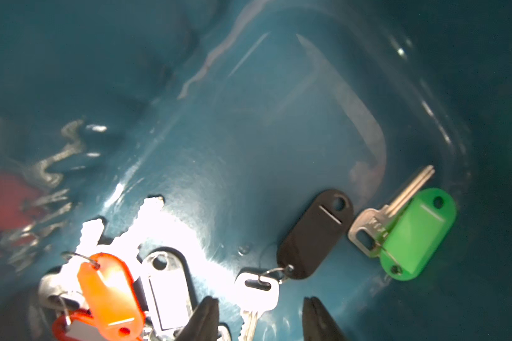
If the gripper visits the green-tagged key @ (417, 235) and then comes home, is the outward part of the trip rightward as seen from the wrist camera?
=> yes
If I put my fingers on the right side of the green-tagged key @ (417, 235), from the camera's view, are they between the green-tagged key @ (417, 235) and the silver key @ (257, 295)?
=> no
Drag the white tag @ (168, 292) horizontally toward the nearest side edge of the frame. Which of its sides is at the front, left or right?
=> left
If the robot shifts sideways to the camera's left, does it go away from or toward the white tag @ (168, 292)?
=> toward
